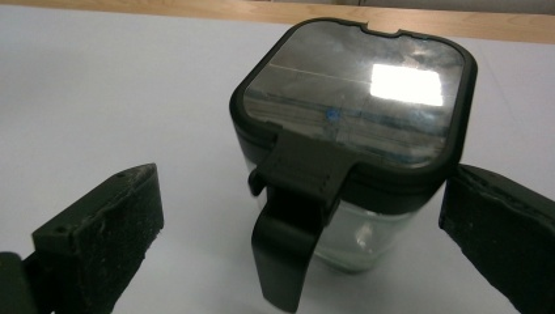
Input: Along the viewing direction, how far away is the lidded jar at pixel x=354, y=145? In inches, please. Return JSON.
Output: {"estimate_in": 3.3}
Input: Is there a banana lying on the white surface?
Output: No, there is no banana on the white surface.
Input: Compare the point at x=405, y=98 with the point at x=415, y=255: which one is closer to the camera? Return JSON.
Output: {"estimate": "point at x=405, y=98"}
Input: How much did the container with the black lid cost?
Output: I can't tell its price from the photo.
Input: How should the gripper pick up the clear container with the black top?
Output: Grip it gently but firmly by its sides and keep it upright, since it may be made of glass.
